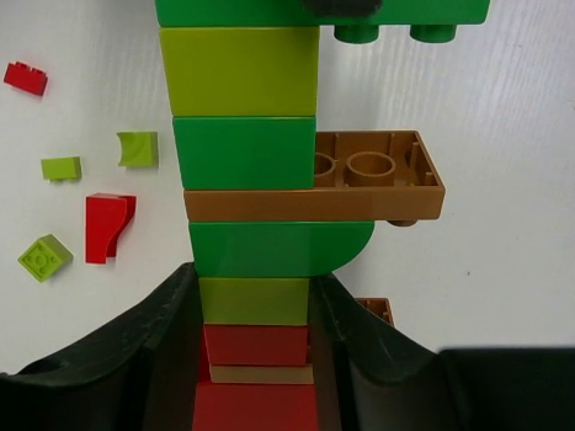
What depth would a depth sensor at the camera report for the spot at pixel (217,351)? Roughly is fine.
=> 150 millimeters from the camera.
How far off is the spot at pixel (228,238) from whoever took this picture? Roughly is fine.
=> I'd estimate 127 millimeters.
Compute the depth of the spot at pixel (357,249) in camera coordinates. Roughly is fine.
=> Approximately 128 millimeters.
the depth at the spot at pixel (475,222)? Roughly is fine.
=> Somewhere near 237 millimeters.
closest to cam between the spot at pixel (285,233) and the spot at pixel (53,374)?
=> Going with the spot at pixel (53,374).
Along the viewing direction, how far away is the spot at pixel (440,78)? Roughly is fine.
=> About 227 millimeters from the camera.
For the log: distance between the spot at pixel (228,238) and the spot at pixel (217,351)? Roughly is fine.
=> I get 44 millimeters.
